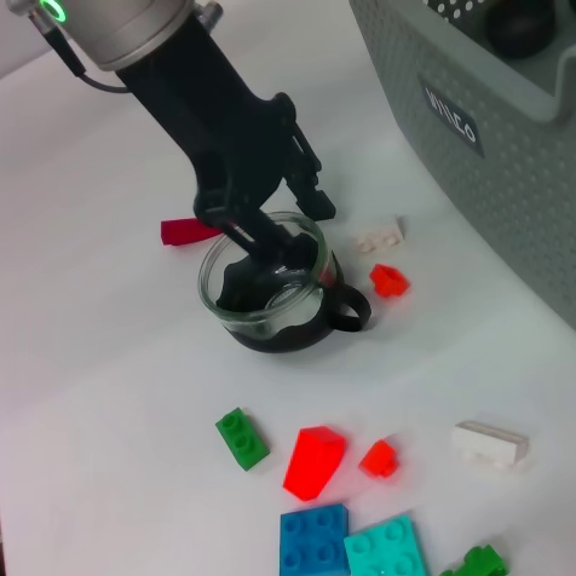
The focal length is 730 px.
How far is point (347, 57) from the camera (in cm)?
58.0
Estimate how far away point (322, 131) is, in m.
0.54
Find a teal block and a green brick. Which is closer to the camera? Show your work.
Teal block: at (384, 553), depth ≈ 32.6 cm
Green brick: at (247, 447), depth ≈ 38.0 cm
Compare the depths: 32.6 < 38.0
Answer: teal block
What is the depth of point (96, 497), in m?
0.41
